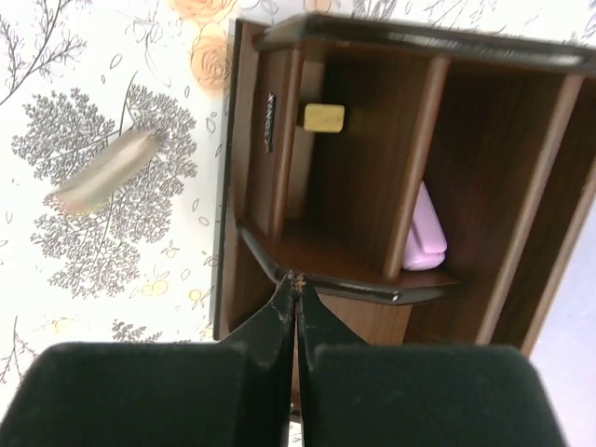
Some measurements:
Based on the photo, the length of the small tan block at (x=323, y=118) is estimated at 0.02 m.
